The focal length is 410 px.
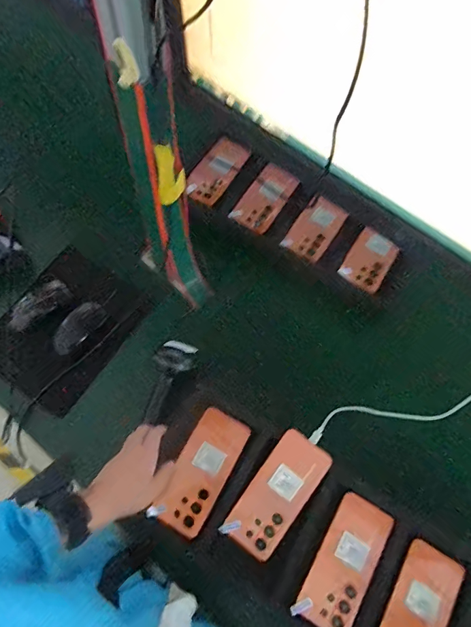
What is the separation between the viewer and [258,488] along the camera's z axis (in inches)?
23.31

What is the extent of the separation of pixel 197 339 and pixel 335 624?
1.460 feet

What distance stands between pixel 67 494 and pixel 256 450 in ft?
0.86

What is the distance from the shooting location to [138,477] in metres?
0.54

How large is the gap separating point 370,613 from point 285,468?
0.701ft

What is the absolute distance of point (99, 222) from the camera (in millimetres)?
730

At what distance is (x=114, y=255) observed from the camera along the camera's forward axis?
28.01 inches

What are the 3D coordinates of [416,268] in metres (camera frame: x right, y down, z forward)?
(0.326, -0.080, 0.739)

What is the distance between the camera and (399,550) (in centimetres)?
58.2

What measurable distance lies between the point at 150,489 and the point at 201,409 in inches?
5.57

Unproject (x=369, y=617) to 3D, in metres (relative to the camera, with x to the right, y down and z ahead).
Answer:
(0.180, 0.408, 0.551)

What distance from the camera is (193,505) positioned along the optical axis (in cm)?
58.6

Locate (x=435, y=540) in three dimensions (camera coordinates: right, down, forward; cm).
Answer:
(28.7, 32.6, 58.8)

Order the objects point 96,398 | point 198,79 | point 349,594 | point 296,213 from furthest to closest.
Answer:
point 296,213 > point 96,398 > point 349,594 > point 198,79

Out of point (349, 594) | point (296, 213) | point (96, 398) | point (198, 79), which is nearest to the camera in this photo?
point (198, 79)

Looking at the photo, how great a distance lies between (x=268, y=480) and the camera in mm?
594

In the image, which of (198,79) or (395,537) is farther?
(395,537)

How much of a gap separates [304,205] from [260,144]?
16.5 cm

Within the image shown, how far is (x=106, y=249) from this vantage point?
718mm

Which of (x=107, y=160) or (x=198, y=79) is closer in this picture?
(x=198, y=79)

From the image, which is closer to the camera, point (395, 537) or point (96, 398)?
point (395, 537)

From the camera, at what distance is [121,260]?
2.325 feet

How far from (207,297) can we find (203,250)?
0.09 m
